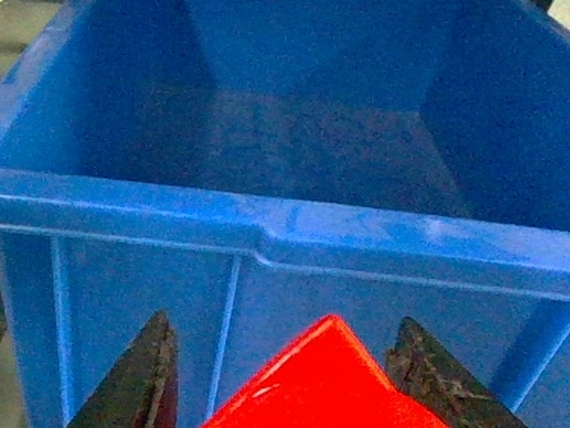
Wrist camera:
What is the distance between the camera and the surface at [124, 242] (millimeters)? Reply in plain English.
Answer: The range from the camera to the surface at [124, 242] is 218mm.
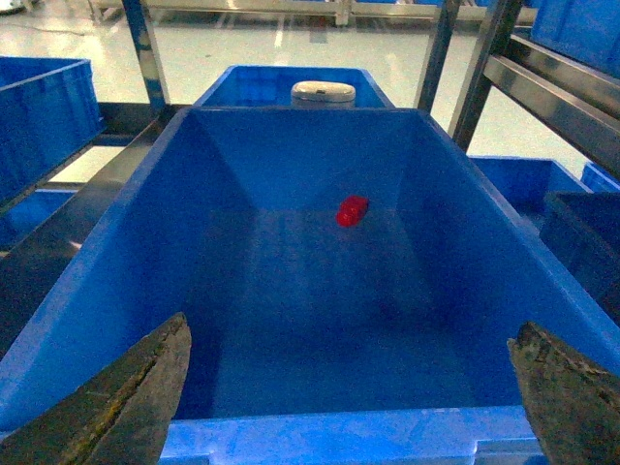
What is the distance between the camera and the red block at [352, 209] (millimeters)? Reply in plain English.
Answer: The range from the camera to the red block at [352, 209] is 617mm.
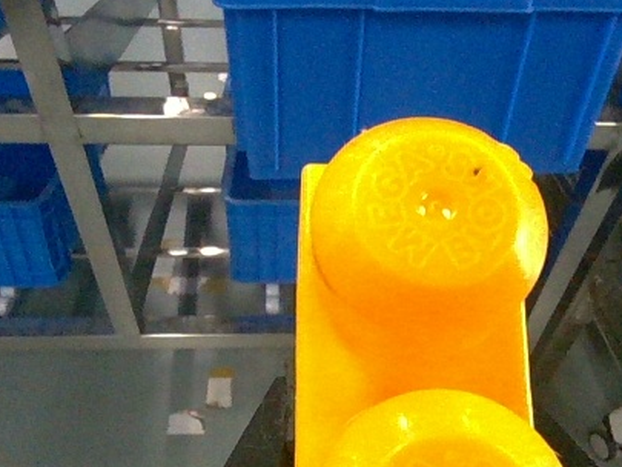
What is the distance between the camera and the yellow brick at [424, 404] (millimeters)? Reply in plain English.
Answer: The range from the camera to the yellow brick at [424, 404] is 64mm.
